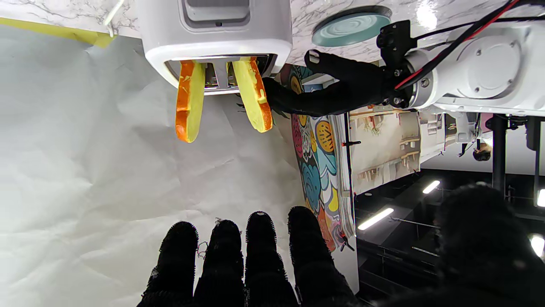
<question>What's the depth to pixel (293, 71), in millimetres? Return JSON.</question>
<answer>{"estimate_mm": 1293}</answer>
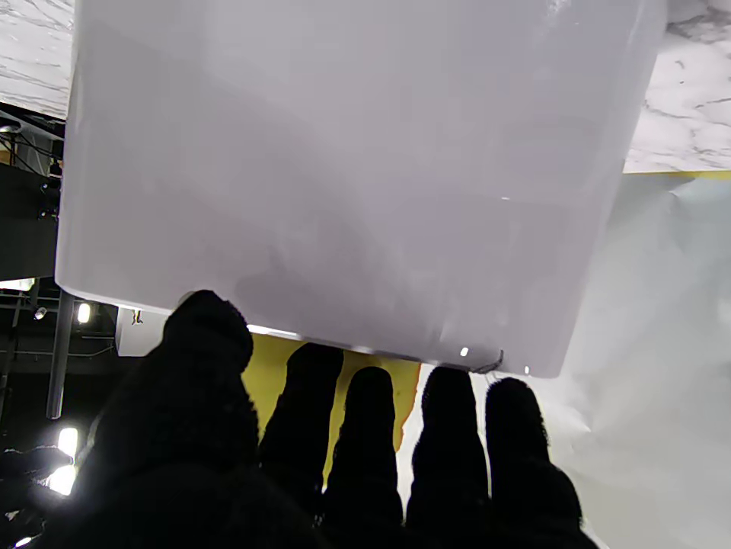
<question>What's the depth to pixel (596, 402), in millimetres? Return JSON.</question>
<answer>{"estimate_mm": 692}</answer>
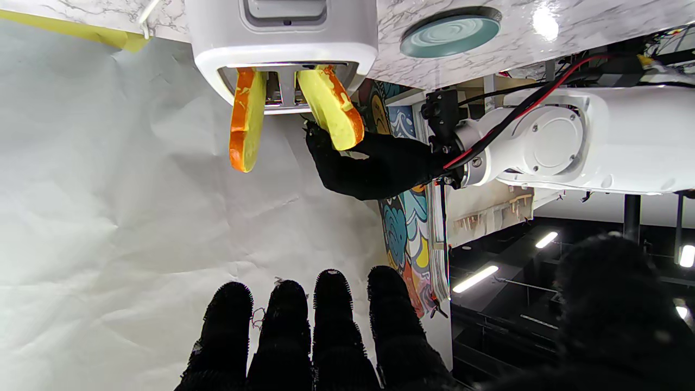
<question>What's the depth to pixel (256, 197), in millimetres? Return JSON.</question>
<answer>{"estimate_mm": 901}</answer>
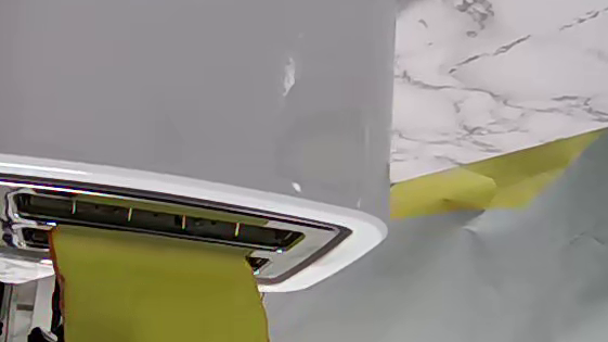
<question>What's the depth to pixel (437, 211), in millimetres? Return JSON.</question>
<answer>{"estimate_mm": 886}</answer>
